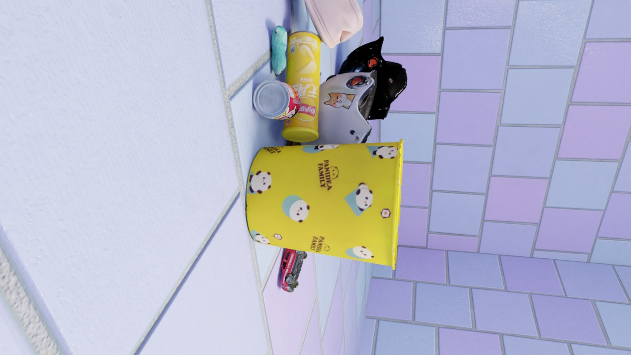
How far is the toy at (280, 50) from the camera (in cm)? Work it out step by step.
Edges: (279, 25), (277, 75)
Real size across the view ≈ 9.5 cm
Apparent size = √((279 − 277)² + (75 − 25)²) = 50 px
Focal length ≈ 450 px
Depth = focal length × real size / apparent size = 450 × 9.5 / 50 = 85.5 cm
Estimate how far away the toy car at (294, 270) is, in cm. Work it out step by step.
Edges: (297, 250), (284, 290)
Real size across the view ≈ 9.4 cm
Apparent size = √((297 − 284)² + (290 − 250)²) = 42 px
Depth = focal length × real size / apparent size = 450 × 9.4 / 42 = 100.7 cm
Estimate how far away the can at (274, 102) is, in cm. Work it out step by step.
Edges: (252, 99), (300, 99)
Real size across the view ≈ 8.6 cm
Apparent size = 300 − 252 = 48 px
Depth = focal length × real size / apparent size = 450 × 8.6 / 48 = 80.6 cm
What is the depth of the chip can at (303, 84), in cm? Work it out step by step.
Edges: (303, 31), (299, 142)
Real size across the view ≈ 22.2 cm
Apparent size = √((303 − 299)² + (142 − 31)²) = 111 px
Depth = focal length × real size / apparent size = 450 × 22.2 / 111 = 90.0 cm
